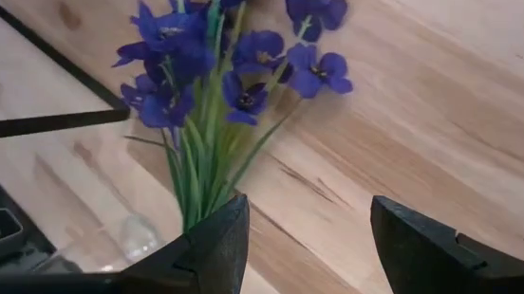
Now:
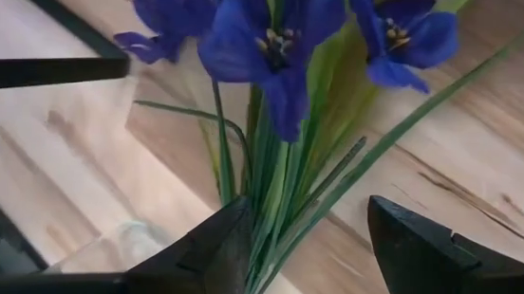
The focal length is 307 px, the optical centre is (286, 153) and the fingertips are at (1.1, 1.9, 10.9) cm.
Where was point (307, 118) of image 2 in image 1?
[210, 142]
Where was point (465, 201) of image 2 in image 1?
[303, 183]
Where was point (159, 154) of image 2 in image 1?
[147, 167]
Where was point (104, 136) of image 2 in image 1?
[111, 157]
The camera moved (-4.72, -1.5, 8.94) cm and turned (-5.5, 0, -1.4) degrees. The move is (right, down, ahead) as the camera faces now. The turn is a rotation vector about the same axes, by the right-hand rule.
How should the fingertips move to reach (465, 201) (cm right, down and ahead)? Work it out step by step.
In image 1: (303, 183)
Lens distortion: small
Corrected for the turn = (303, 183) rotated by (5.5, 0, 1.4) degrees = (303, 154)
Parallax in x = 303 - 465 = -162 px
Pixels from centre = 303 - 286 = 17 px
Depth = (focal length · move right - pixels from centre · move ahead) / parallax = (307 · (-4.72) - 17 · 8.94) / (-162) = (-1449.04 - 151.98) / (-162) = -1601.02 / (-162) = 9.9 cm
Right of the camera = (x - centre x) · depth / focal length = (465 - 286) · 9.9 / 307 = 5.8 cm
Down from the camera = (y - centre y) · depth / focal length = (201 - 153) · 9.9 / 307 = 1.5 cm
Offset = (right, down, depth) - fingertips = (5.8, 1.5, 9.9) - (1.1, 1.9, 10.9) = (4.7, -0.4, -1.0) cm
Would closing now pinch that exact spot? maybe
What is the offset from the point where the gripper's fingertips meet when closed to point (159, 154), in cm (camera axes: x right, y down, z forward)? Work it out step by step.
In image 1: (147, 167)
Lens distortion: small, but the point shifts too little to triangulate reliably
Depth ≈ 15.8 cm
Right of the camera = (x - centre x) · depth / focal length = (159 - 286) · 15.8 / 307 = -6.5 cm
Down from the camera = (y - centre y) · depth / focal length = (154 - 153) · 15.8 / 307 = 0.1 cm
Offset = (right, down, depth) - fingertips = (-6.5, 0.1, 15.8) - (1.1, 1.9, 10.9) = (-7.6, -1.8, 4.9) cm
Would closing now pinch that exact spot? no
